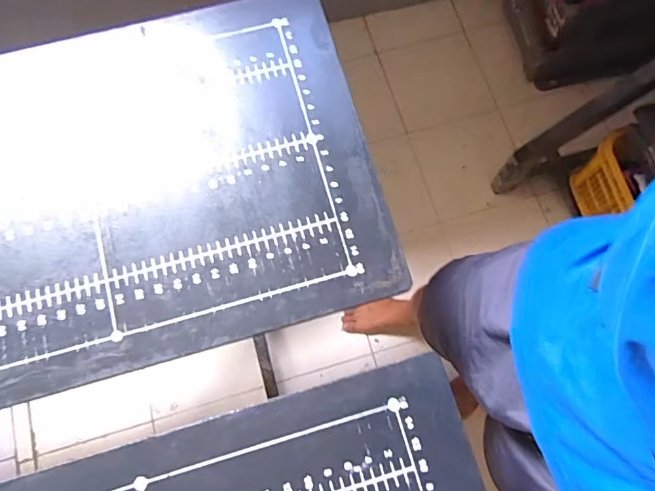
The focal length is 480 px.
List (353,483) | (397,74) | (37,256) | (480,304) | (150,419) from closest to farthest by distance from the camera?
(353,483) → (37,256) → (480,304) → (150,419) → (397,74)

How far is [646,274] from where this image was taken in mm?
272

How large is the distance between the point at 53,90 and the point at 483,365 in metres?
0.611

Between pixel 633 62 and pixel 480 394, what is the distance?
1.374 metres

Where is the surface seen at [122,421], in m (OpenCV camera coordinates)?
(-0.559, 0.483, 1.315)

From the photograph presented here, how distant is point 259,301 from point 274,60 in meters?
0.289

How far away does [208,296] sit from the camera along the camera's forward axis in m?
0.502

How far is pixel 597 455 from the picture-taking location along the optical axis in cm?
40.8

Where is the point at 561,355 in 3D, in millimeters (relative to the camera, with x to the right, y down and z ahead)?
(216, 102, 433)

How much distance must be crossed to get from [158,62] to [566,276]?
0.510m

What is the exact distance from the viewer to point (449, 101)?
61.93 inches

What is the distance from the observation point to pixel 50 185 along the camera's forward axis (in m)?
0.544

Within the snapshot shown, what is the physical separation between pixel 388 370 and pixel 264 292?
0.151m

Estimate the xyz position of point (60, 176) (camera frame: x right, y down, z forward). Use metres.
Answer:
(-0.300, -0.078, 0.548)

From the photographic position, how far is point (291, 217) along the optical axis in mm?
524

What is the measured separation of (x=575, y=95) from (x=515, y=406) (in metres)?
1.372

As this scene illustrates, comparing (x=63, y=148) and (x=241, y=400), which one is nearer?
(x=63, y=148)

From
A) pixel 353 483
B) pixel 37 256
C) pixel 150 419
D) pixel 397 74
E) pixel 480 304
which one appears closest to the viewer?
pixel 353 483

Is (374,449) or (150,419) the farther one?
(150,419)

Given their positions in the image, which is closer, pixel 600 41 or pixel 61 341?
pixel 61 341

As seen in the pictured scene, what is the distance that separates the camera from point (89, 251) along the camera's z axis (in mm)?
515

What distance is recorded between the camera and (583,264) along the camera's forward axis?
1.409 feet

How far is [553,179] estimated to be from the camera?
143.0cm
